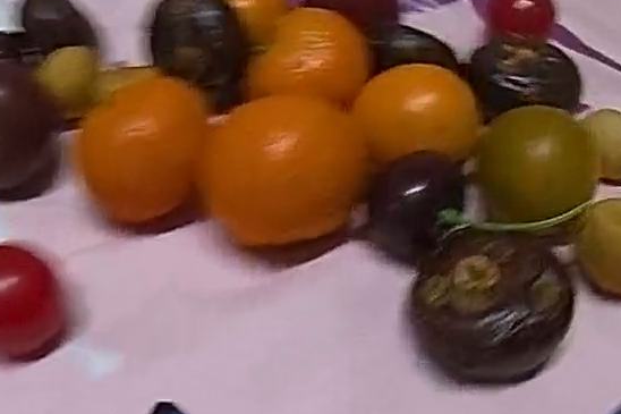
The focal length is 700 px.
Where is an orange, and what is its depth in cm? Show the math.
Pixel: (285, 165)
Edges: (201, 177), (367, 162)
Size in the image = sqrt((367 - 201)**2 + (177 - 162)**2) = 167 px
Physical size ~ 4.4 cm
Distance = focal length * physical size / size in the image = 700 * 4.4 / 167 = 18.4 cm
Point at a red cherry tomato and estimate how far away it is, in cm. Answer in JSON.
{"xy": [8, 293], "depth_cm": 15.5}
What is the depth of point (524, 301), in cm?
16.5
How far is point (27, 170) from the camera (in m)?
0.193
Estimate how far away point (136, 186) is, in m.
0.181
